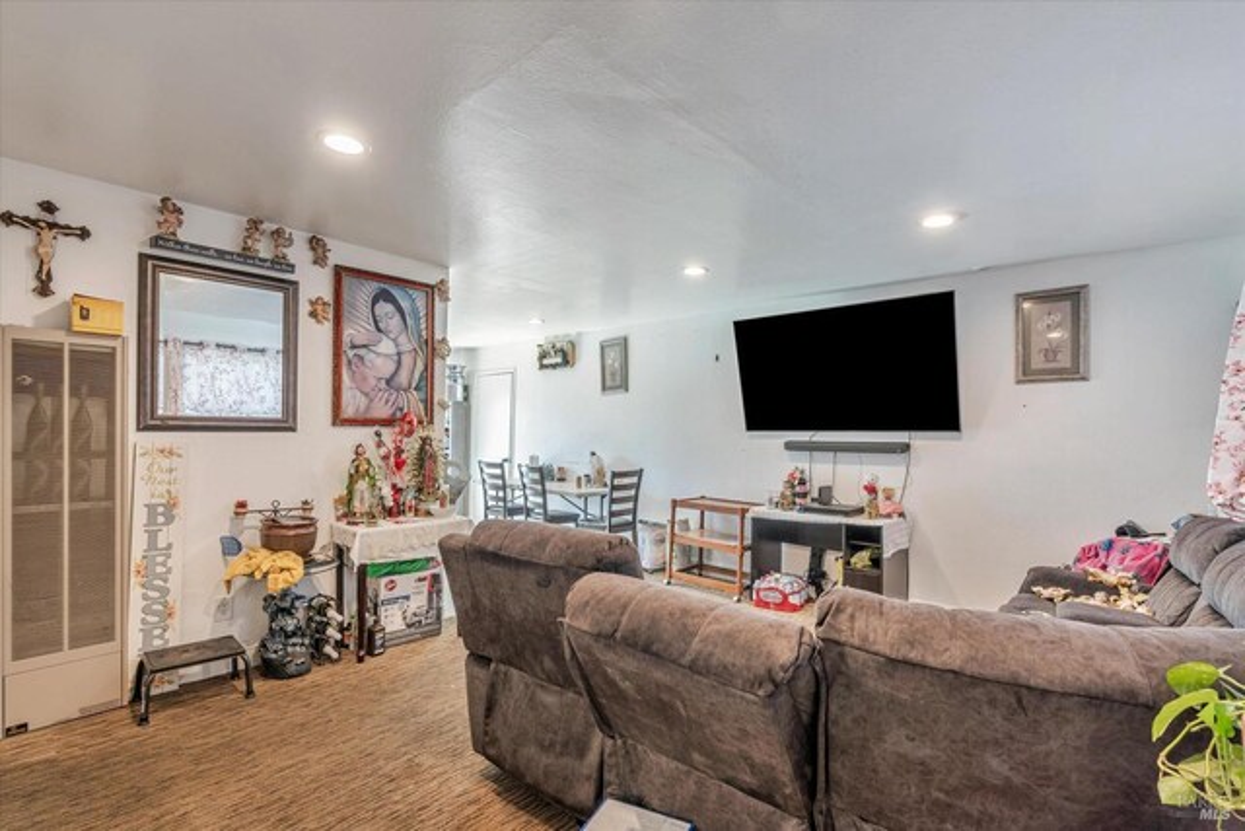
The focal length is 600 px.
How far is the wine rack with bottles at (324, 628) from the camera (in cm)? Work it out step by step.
Opposite edges: (325, 595), (329, 662)
Real size ≈ 36.5 cm
Size in pixels = √((329 - 325)² + (662 - 595)²) = 67 px
Distance = focal length × real size / size in pixels = 600 × 36.5 / 67 = 326.9 cm
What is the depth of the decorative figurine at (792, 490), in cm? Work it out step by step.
Opposite edges: (794, 467), (794, 508)
Real size ≈ 32.7 cm
Size in pixels = 508 - 467 = 41 px
Distance = focal length × real size / size in pixels = 600 × 32.7 / 41 = 478.5 cm
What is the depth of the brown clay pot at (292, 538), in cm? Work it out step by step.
Opposite edges: (259, 538), (317, 538)
Real size ≈ 29.4 cm
Size in pixels = 317 - 259 = 58 px
Distance = focal length × real size / size in pixels = 600 × 29.4 / 58 = 304.1 cm
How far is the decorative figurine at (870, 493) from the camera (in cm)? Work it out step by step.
Opposite edges: (870, 474), (871, 518)
Real size ≈ 31.4 cm
Size in pixels = √((871 - 870)² + (518 - 474)²) = 44 px
Distance = focal length × real size / size in pixels = 600 × 31.4 / 44 = 428.2 cm
